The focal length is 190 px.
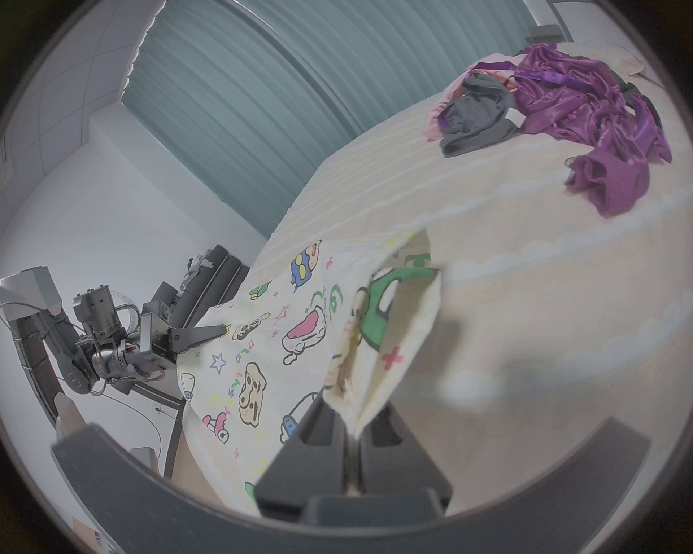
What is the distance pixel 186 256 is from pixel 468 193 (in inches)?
89.27

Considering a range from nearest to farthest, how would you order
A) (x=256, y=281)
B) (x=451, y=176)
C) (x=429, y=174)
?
(x=451, y=176), (x=429, y=174), (x=256, y=281)

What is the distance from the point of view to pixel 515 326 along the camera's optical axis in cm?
8.0

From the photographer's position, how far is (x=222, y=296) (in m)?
1.600

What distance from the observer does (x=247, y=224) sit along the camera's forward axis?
2036 mm

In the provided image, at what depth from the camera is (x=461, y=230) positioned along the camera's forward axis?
0.142 meters

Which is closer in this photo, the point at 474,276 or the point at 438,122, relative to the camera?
the point at 474,276

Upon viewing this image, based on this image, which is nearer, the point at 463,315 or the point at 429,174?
the point at 463,315

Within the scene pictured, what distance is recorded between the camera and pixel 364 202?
0.969 ft

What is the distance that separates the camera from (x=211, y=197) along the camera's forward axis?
5.500 feet

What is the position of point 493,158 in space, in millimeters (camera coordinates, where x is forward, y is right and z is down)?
(164, 179, -144)

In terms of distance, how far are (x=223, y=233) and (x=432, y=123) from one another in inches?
82.87

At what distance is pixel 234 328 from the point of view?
195 millimetres

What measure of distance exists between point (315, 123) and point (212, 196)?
1367 mm

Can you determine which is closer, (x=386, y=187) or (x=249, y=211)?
(x=386, y=187)

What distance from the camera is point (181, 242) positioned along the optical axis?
151.1cm

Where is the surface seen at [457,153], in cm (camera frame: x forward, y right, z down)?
(21.3, 16.0, -17.8)

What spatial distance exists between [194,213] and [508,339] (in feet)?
7.471

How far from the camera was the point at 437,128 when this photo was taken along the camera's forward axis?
0.894 feet

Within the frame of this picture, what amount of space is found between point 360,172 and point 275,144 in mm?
1438

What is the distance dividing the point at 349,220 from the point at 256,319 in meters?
0.196

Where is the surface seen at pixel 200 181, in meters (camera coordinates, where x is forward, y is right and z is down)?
(1.580, -1.590, -1.041)

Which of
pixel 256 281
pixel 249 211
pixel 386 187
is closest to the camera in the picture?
pixel 386 187
